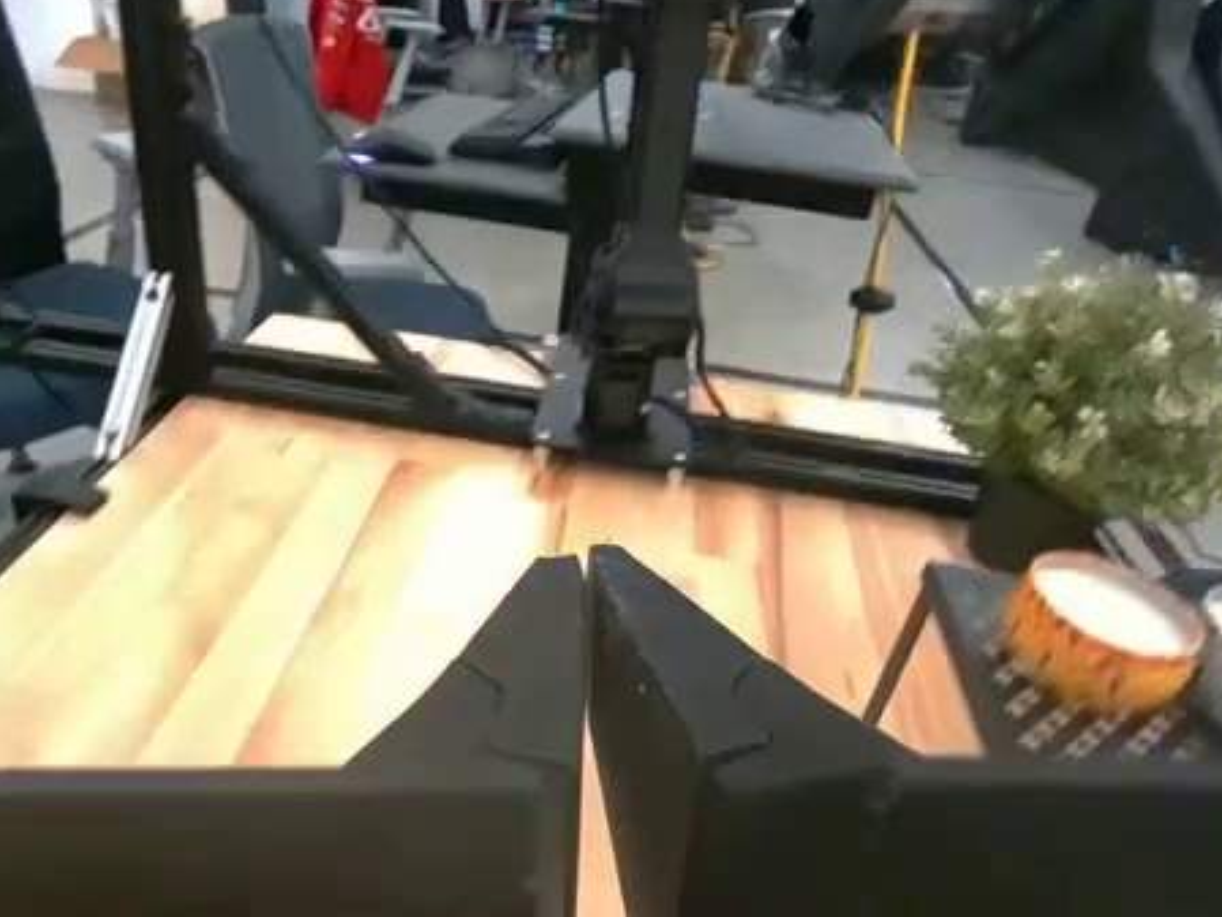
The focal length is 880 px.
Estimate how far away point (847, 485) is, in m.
0.692
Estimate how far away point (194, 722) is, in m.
0.459
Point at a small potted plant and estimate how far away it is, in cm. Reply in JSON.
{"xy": [1100, 395], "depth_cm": 51.8}
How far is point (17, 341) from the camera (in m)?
0.775
